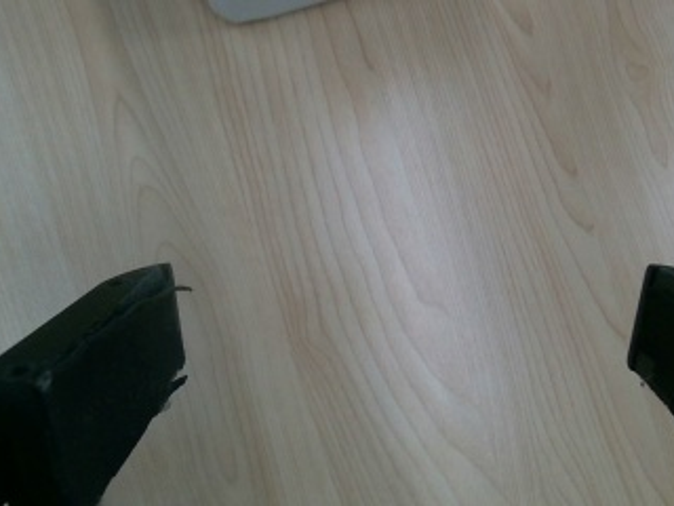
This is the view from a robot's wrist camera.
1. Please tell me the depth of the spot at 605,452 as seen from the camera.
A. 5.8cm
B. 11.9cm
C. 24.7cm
C.
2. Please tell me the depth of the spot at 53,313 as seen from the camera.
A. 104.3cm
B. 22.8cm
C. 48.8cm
B.
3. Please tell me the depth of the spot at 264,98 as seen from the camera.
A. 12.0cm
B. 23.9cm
B.
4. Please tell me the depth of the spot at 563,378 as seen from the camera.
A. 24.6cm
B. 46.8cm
A.
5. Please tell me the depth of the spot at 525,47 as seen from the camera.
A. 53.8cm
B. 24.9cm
B.
